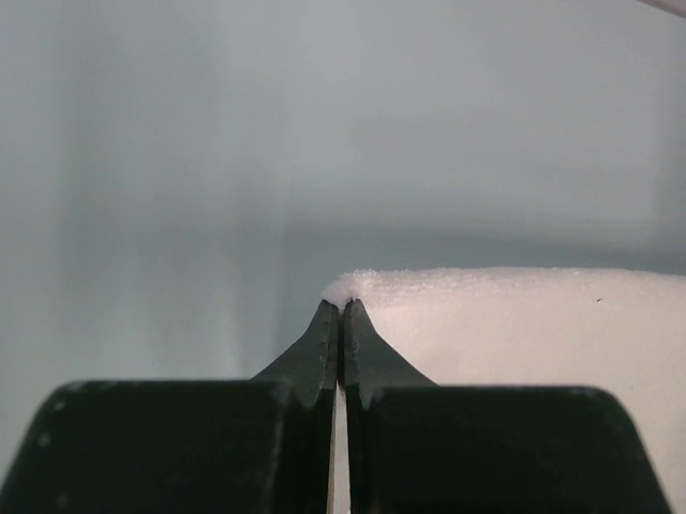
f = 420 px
Query: Can you tell how far the spot at pixel x=112, y=212 is from the camera?
Result: 17.8 cm
Query: If you stretched a string from the spot at pixel x=58, y=165 straight to the spot at pixel x=35, y=151, how long would it be?
Result: 0.9 cm
Query: Of the spot at pixel x=199, y=178 and the spot at pixel x=379, y=189, which one is farther from the camera?
Result: the spot at pixel x=379, y=189
Query: Guess how far the spot at pixel x=606, y=330 is from the lens.
Result: 26.0 cm
Query: Say whether the spot at pixel x=137, y=291 is located less than 40 cm from the camera that shot this. Answer yes or no.
Result: yes
Query: please estimate depth for the spot at pixel x=58, y=165
Result: 16.9 cm
